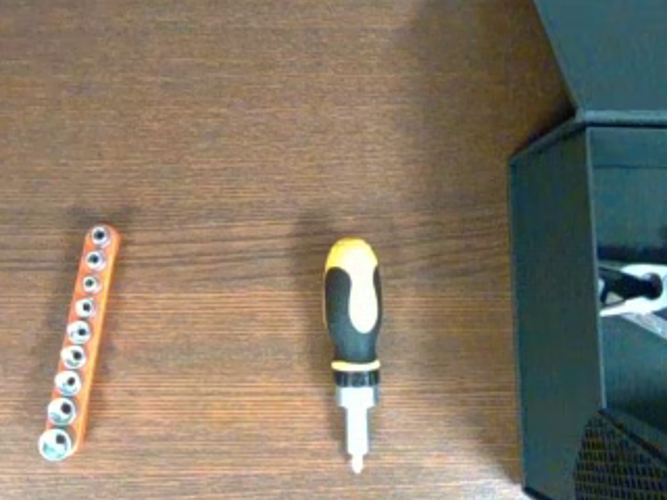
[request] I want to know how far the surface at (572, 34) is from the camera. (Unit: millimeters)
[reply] roughly 344 millimeters
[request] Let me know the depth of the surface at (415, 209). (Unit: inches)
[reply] roughly 15.2 inches
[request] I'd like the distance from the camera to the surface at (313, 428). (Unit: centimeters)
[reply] roughly 36.7 centimeters
